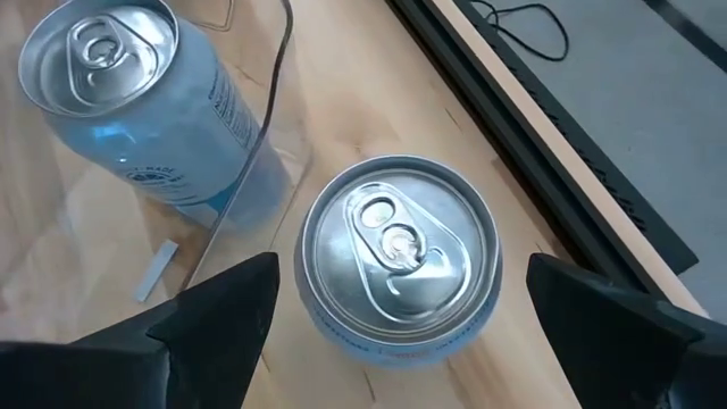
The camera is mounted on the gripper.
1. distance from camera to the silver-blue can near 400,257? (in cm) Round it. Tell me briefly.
The depth is 10 cm.
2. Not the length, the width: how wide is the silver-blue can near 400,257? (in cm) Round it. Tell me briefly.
Probably around 6 cm.
